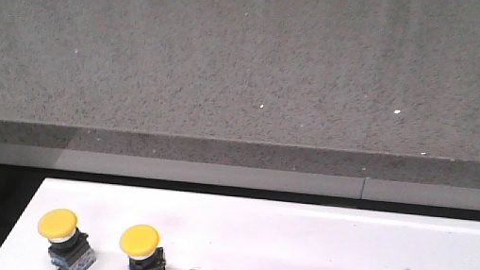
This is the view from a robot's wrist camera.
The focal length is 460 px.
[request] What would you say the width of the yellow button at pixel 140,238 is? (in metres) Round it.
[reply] 0.04 m
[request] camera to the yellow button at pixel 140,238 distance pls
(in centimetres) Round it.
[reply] 45 cm
